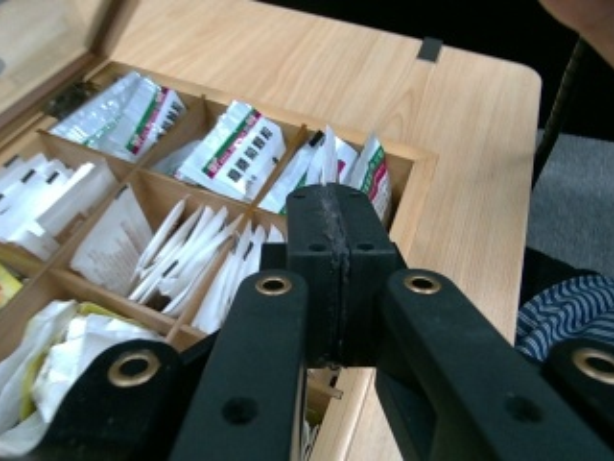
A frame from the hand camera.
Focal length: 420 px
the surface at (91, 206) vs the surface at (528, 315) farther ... The surface at (528, 315)
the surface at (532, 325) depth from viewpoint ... 12.6 inches
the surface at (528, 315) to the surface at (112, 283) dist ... 11.9 inches
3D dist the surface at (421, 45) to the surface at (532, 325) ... 12.2 inches
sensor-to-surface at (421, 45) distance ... 17.9 inches
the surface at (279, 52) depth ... 17.1 inches
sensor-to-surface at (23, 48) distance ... 8.2 inches
